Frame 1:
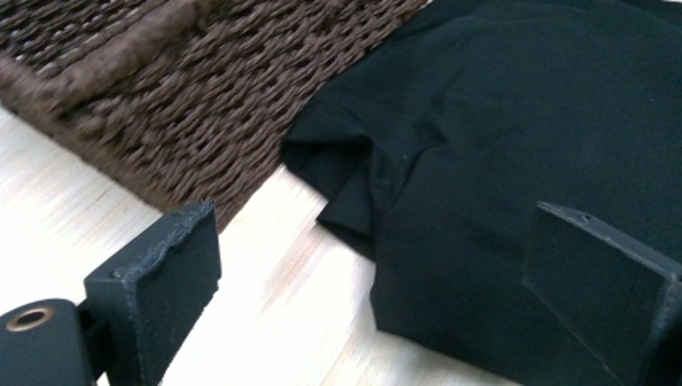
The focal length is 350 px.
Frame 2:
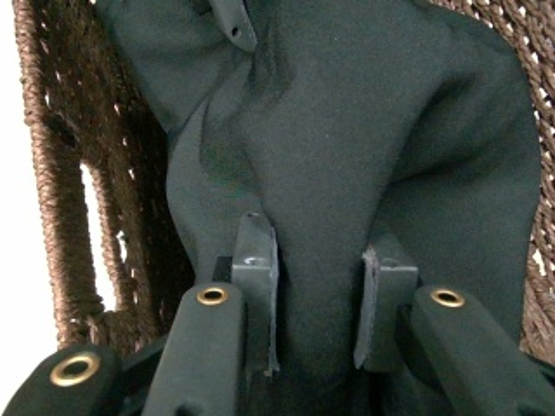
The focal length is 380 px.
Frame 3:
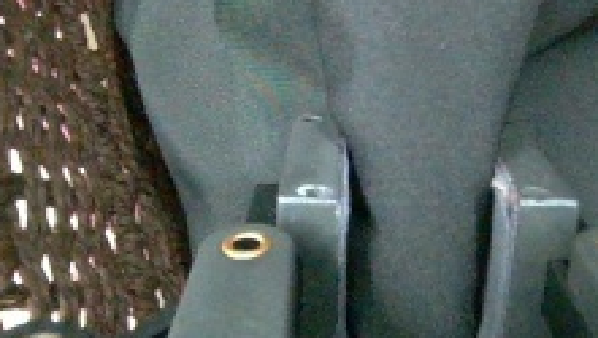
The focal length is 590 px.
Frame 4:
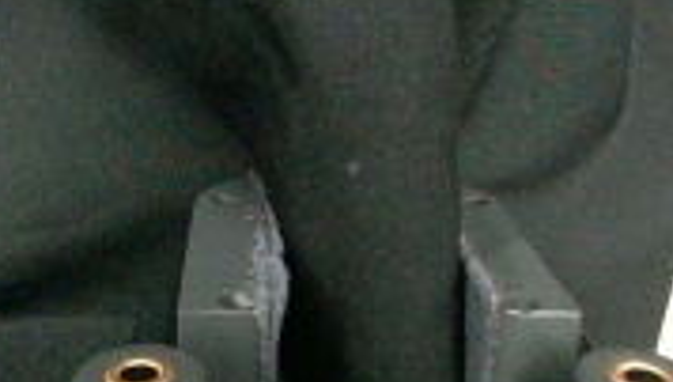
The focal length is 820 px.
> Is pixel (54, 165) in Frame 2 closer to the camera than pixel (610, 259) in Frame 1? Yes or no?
No.
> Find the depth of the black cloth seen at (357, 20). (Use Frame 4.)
8.2 cm.
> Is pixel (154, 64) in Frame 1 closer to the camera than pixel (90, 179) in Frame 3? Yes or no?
Yes.
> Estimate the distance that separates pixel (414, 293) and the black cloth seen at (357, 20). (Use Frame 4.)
2.8 cm.
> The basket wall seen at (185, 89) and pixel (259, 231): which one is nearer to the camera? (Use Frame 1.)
The basket wall seen at (185, 89).
